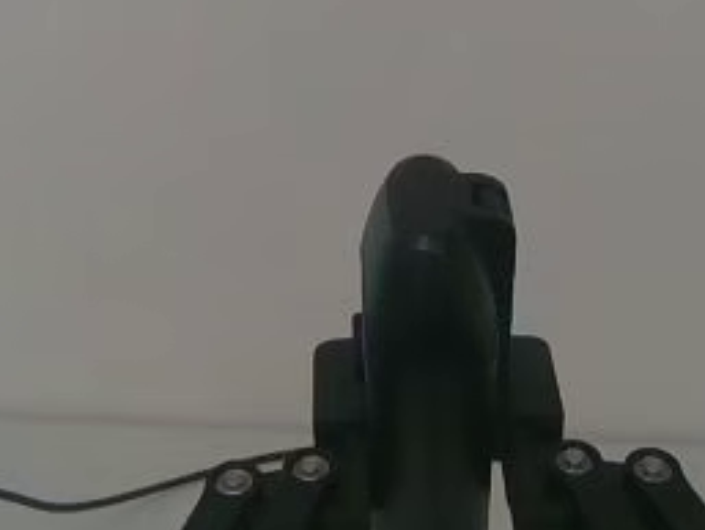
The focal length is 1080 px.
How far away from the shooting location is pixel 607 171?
1.931ft

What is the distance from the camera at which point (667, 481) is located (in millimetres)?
148

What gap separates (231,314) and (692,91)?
0.345 m

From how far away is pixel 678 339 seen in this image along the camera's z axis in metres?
0.608

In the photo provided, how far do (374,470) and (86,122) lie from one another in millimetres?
615

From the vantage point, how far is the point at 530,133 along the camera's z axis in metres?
0.598

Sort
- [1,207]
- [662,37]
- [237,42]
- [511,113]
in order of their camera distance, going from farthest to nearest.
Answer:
[1,207] → [237,42] → [511,113] → [662,37]

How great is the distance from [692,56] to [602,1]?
55 mm

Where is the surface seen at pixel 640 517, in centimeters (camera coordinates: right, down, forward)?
(3.8, 3.3, 14.5)

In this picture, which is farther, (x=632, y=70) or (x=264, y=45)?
(x=264, y=45)

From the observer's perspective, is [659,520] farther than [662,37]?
No

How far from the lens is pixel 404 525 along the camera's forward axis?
16.1cm

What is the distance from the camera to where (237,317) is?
741 millimetres

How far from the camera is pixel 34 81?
739 millimetres

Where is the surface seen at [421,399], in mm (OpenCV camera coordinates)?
(10, 19, 154)

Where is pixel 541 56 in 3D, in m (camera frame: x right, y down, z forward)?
(0.103, -0.114, 0.578)

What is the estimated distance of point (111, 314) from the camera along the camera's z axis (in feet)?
2.598

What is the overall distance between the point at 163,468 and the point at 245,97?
24.7cm

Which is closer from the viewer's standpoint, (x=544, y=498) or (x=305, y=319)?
(x=544, y=498)

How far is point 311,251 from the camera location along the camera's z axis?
0.694 meters

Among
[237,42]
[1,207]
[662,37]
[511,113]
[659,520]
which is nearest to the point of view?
[659,520]

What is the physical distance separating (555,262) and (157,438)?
315mm

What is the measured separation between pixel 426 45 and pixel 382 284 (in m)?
0.472
